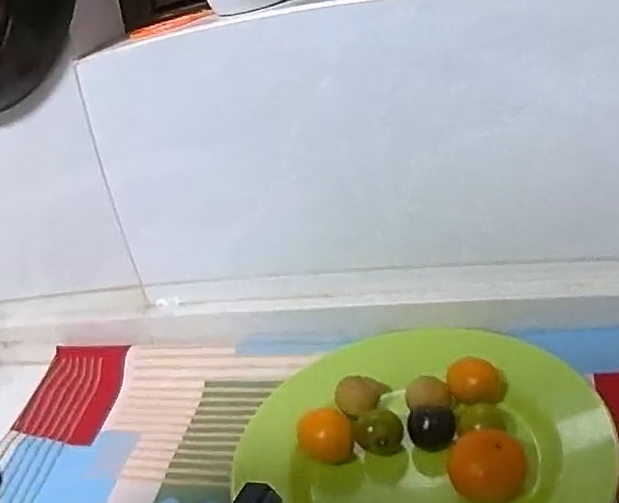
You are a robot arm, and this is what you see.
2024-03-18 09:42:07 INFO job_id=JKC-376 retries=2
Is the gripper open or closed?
Can't tell from this view
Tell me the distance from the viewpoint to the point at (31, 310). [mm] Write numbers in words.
five hundred fourteen millimetres
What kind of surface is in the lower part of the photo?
It is a surface with a colourful patchwork pattern of stripes and blocks, in front of a white wall.
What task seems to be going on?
It looks like small round fruits are being picked up from or placed on a dish.
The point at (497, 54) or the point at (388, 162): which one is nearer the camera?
the point at (497, 54)
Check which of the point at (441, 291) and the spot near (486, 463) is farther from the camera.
the point at (441, 291)
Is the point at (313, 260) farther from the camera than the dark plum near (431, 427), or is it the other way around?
the point at (313, 260)
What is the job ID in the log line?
JKC-376
